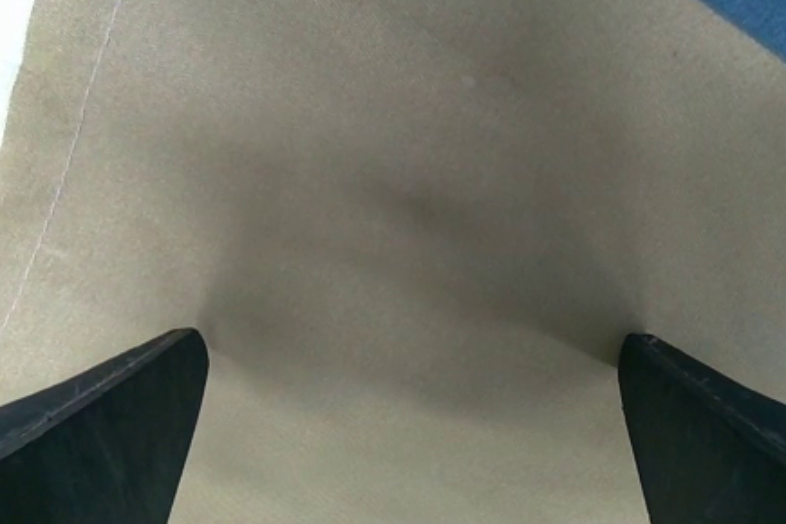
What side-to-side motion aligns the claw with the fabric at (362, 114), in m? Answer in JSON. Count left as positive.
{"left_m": 0.008}

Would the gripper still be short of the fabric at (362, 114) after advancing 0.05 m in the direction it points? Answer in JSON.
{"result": false}

